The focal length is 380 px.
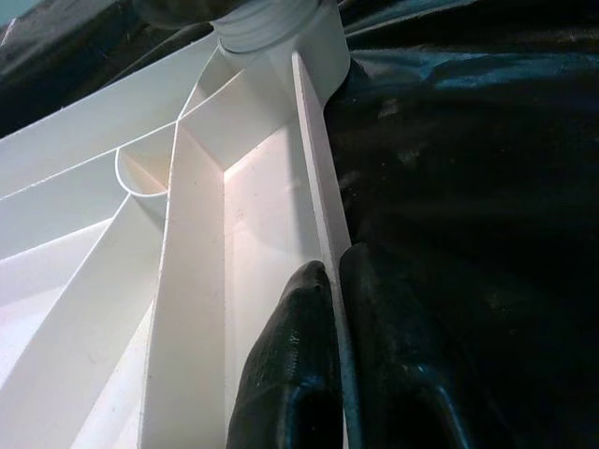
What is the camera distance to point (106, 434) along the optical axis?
107 mm

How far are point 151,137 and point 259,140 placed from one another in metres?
0.05

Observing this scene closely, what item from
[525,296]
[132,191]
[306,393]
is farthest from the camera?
[132,191]

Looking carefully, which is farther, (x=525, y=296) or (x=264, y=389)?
(x=525, y=296)

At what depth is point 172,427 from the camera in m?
0.07

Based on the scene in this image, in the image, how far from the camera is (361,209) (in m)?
0.11

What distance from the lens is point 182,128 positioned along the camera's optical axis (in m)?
0.15

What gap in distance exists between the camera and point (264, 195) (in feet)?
0.45

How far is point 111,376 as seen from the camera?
0.384 ft

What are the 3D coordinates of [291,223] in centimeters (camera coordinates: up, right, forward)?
(0.1, -0.4, 12.3)

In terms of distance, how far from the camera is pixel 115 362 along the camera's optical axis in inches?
4.76

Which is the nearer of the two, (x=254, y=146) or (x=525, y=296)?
(x=525, y=296)

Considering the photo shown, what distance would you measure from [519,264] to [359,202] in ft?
0.14

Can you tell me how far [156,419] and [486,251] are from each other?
83 mm

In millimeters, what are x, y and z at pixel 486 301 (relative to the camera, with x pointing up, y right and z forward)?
(-17, 40, 83)

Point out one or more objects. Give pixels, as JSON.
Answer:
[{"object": "thin rim wall", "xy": [314, 167]}]

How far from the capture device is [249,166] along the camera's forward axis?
0.490ft
